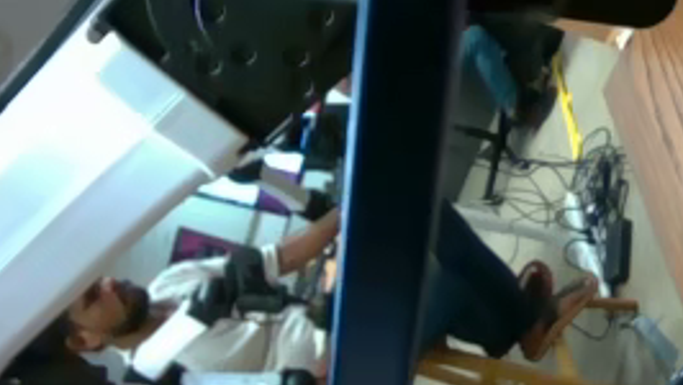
Query: Need depth of point (91, 168) from the camera. Use m. Use a full sentence.
Result: The distance between the camera and point (91, 168) comes out to 0.27m.
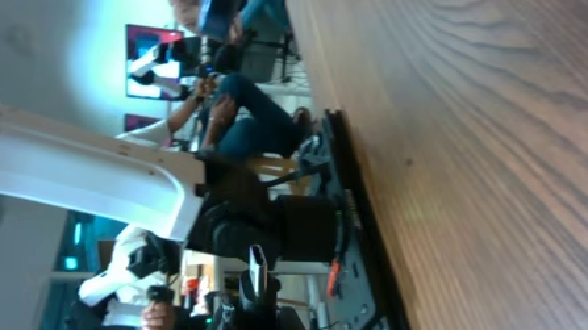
Query: Need depth of point (291, 238) from the camera. Use m. Use a full sentence.
Result: The distance between the camera and point (291, 238) comes out to 0.37m.
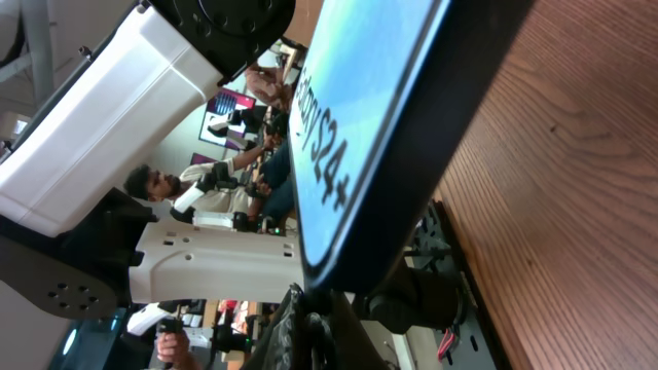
Query: Need depth of point (508, 103) from the camera. Use m. Use a full sentence.
Result: The distance between the camera and point (508, 103) comes out to 0.44m.
